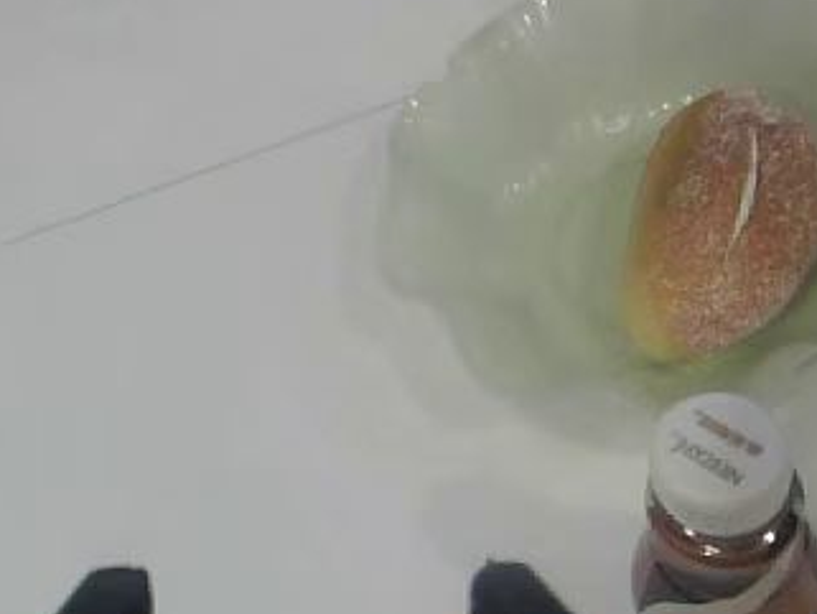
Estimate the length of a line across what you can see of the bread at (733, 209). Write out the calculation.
Real size ~ 10.2 cm
Edges: (707, 353), (756, 92)
Size in the image = sqrt((756 - 707)**2 + (353 - 92)**2) = 266 px
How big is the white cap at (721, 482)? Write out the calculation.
Real size ~ 3.4 cm
Edges: (721, 393), (721, 536)
Size in the image = 536 - 393 = 143 px
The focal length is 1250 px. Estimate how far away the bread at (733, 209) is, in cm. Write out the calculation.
Depth = focal length * real size / size in the image = 1250 * 10.2 / 266 = 47.9 cm
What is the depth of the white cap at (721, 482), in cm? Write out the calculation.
Depth = focal length * real size / size in the image = 1250 * 3.4 / 143 = 29.7 cm
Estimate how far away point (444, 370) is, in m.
0.525
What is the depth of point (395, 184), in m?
0.517
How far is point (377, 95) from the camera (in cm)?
61.8
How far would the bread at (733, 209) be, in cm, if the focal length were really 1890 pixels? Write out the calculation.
Depth = focal length * real size / size in the image = 1890 * 10.2 / 266 = 72.5 cm
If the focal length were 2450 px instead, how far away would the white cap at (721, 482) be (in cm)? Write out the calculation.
Depth = focal length * real size / size in the image = 2450 * 3.4 / 143 = 58.3 cm
